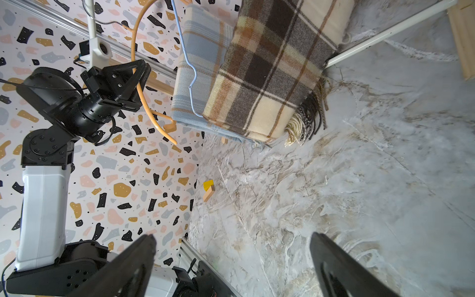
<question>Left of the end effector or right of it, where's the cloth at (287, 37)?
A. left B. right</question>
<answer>B</answer>
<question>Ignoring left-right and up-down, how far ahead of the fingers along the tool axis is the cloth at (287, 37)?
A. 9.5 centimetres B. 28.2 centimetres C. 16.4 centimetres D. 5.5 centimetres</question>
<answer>B</answer>
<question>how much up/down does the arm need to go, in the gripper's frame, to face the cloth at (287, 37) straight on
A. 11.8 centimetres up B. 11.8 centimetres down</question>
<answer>A</answer>
